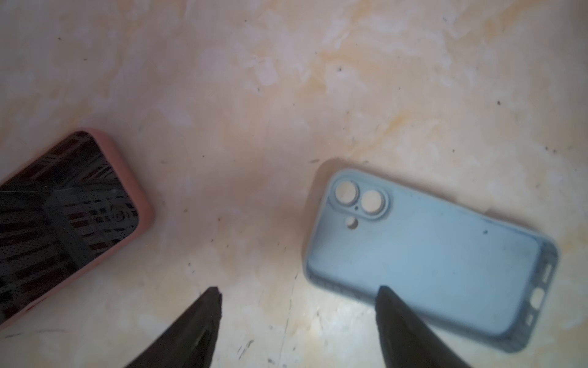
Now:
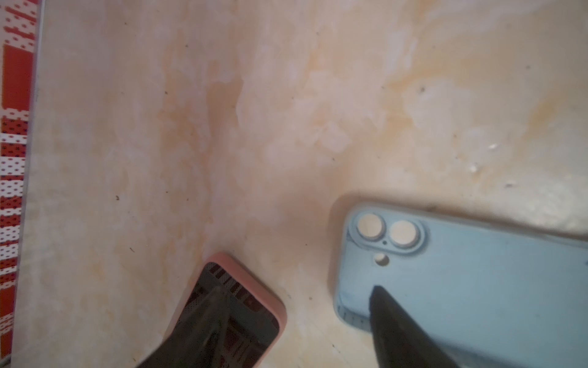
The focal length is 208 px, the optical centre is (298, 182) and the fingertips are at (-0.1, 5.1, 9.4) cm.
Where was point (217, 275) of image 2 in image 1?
[81, 154]
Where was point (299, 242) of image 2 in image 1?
[197, 151]
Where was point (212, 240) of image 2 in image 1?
[97, 116]
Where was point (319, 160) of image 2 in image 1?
[247, 84]
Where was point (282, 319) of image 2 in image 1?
[145, 223]
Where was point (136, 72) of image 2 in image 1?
out of view
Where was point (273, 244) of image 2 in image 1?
[169, 145]
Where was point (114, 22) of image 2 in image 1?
out of view
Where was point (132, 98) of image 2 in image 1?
out of view
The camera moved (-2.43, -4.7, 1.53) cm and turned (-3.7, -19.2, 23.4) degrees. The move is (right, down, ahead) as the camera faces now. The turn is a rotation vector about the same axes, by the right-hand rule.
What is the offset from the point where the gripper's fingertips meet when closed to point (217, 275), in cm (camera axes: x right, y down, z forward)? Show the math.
Match in image 1: (81, 154)
Lens distortion: small, but non-square pixels can throw off triangulation
Depth by eye ≈ 15.2 cm
Right of the camera ≈ -5.9 cm
Down from the camera ≈ 6.4 cm
Offset = (right, down, depth) - fingertips = (-5.9, 6.4, 15.2) - (-0.1, 5.1, 9.4) = (-5.8, 1.3, 5.8) cm
Would the fingertips close on that exact spot? no
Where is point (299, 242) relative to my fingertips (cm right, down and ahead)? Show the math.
Match in image 1: (197, 151)
Lens distortion: small, but non-square pixels can throw off triangulation
Depth by eye ≈ 13.8 cm
Right of the camera ≈ 0.1 cm
Down from the camera ≈ 3.7 cm
Offset = (right, down, depth) - fingertips = (0.1, 3.7, 13.8) - (-0.1, 5.1, 9.4) = (0.2, -1.4, 4.4) cm
Would the fingertips close on that exact spot? no
